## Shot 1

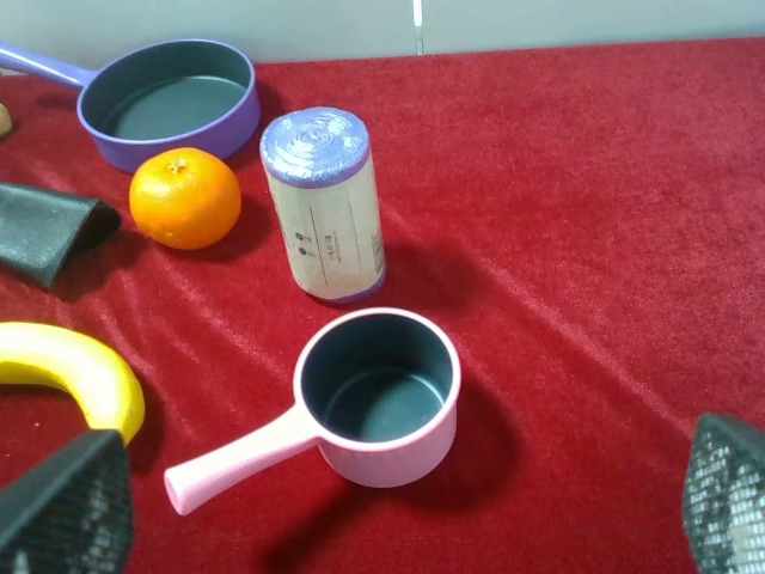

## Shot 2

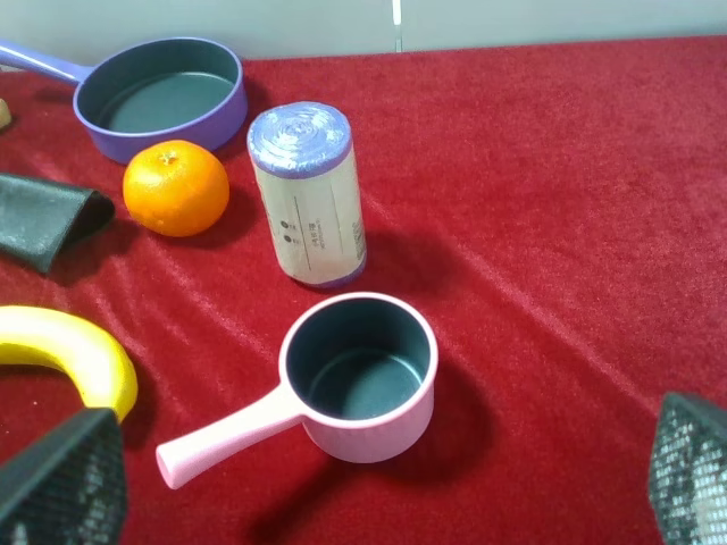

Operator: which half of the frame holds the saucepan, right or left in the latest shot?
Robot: left
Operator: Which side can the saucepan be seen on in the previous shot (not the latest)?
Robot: left
